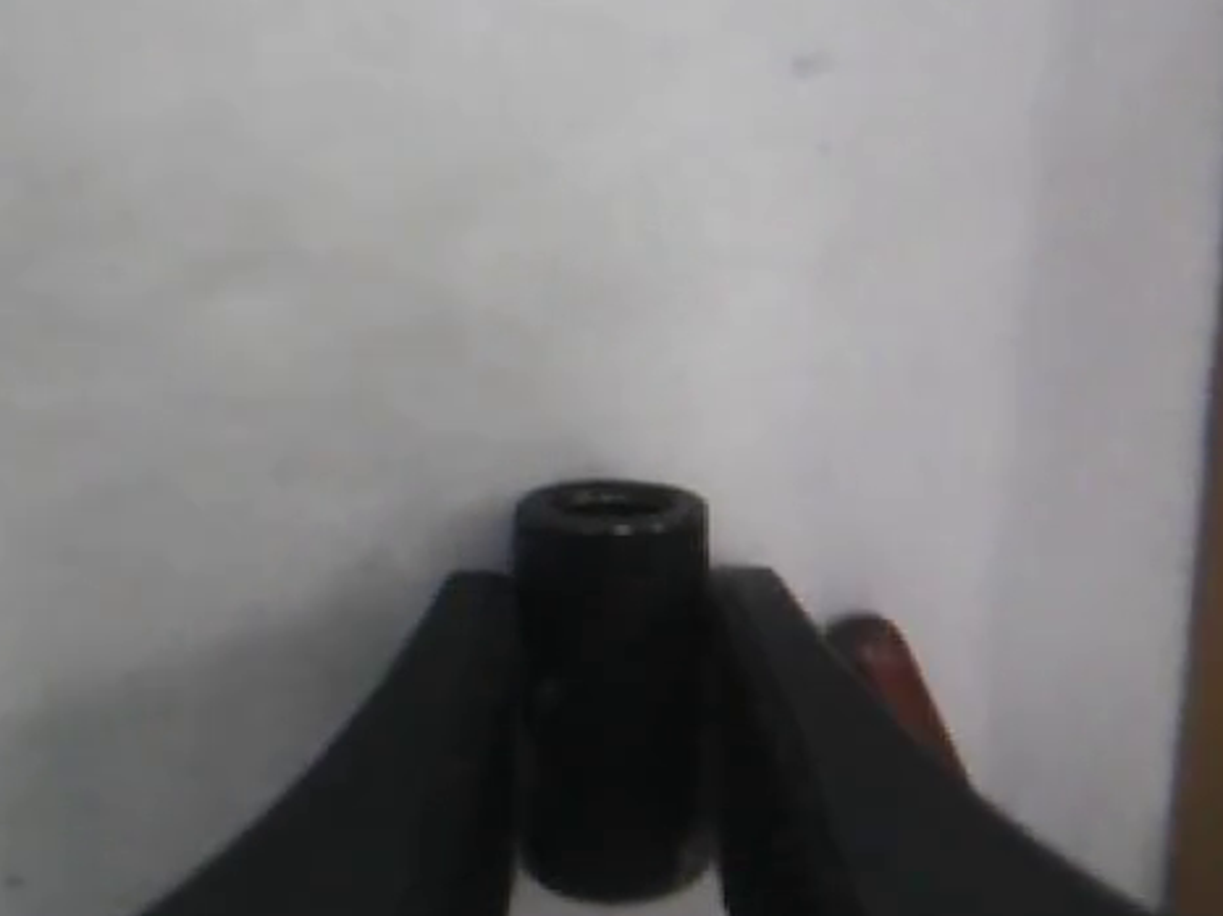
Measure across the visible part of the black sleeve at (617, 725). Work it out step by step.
Physical span: about 3.6 cm
Opposite edges: (609, 480), (623, 902)
Span in the image = sqrt((623 - 609)^2 + (902 - 480)^2) = 422 px
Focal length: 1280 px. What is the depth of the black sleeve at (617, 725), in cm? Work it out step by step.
Distance from the camera = focal length * physical span / span in the image = 1280 * 3.6 / 422 = 10.9 cm
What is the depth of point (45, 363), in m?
0.104
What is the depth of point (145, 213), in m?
0.105
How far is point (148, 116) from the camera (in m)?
0.104
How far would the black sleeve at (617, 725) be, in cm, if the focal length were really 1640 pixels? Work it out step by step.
Distance from the camera = focal length * physical span / span in the image = 1640 * 3.6 / 422 = 14.0 cm
